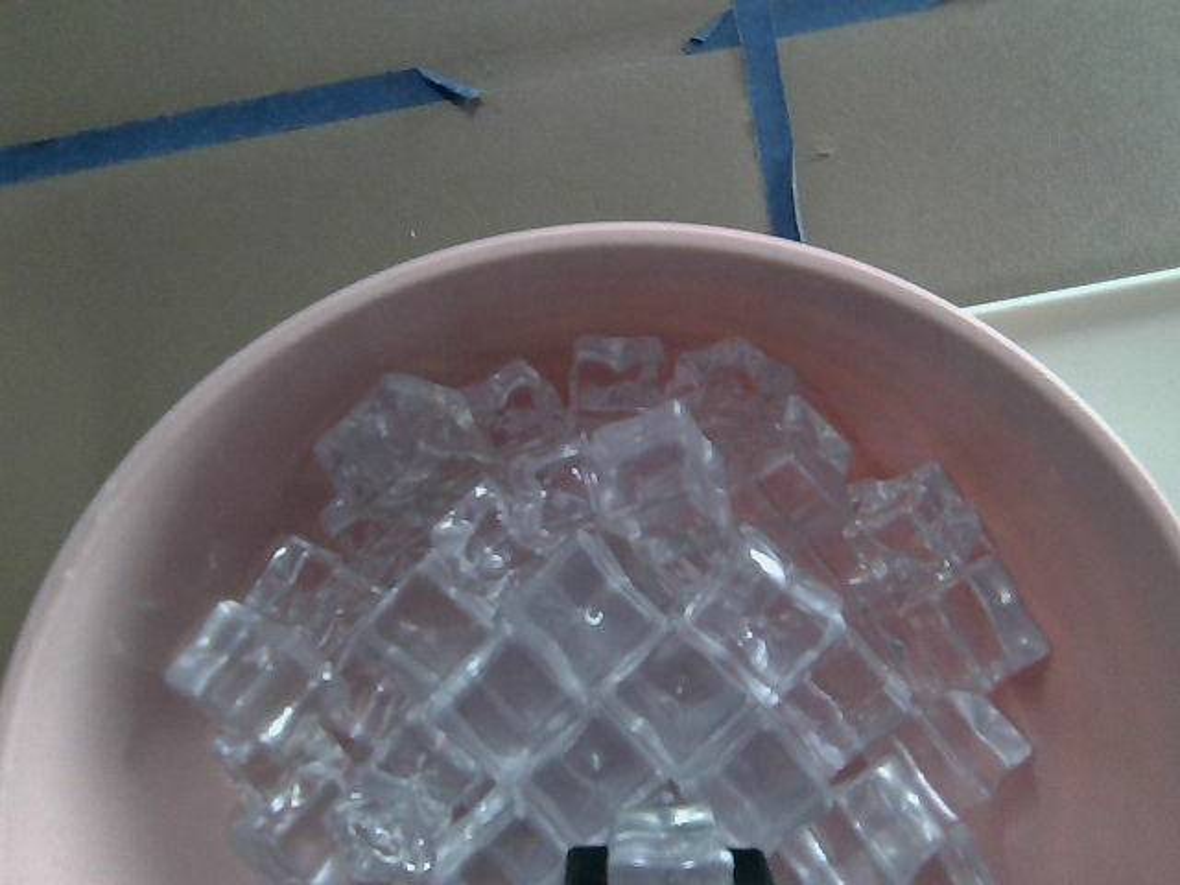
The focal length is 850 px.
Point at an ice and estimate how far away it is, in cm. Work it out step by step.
Pixel: (660, 843)
Edge pixels: (609, 844), (723, 844)
Size in pixels = 723 - 609 = 114 px
Physical size ≈ 1.9 cm
Distance = focal length × physical size / size in pixels = 850 × 1.9 / 114 = 14.2 cm
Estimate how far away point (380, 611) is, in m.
0.170
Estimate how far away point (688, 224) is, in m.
0.230
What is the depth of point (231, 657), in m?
0.168
